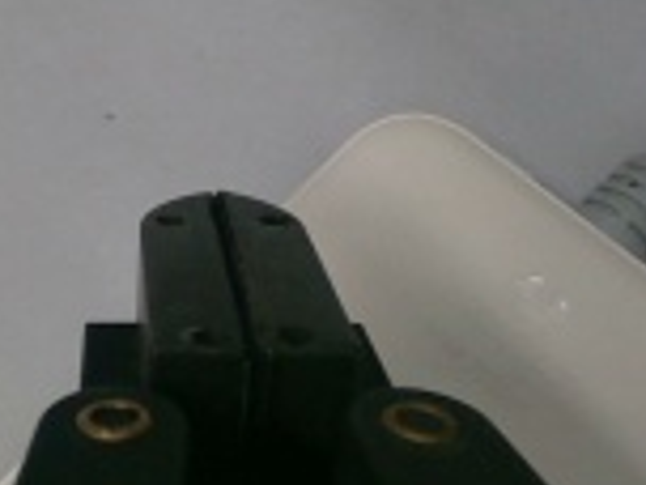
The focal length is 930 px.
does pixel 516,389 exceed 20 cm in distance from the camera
no
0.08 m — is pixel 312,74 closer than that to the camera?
no
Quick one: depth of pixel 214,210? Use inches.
It's about 4.1 in away.
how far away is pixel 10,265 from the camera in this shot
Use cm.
The camera is 16.7 cm from pixel 10,265.
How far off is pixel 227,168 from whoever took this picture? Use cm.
About 17.1 cm from the camera.
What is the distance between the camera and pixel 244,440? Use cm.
Roughly 7.8 cm.
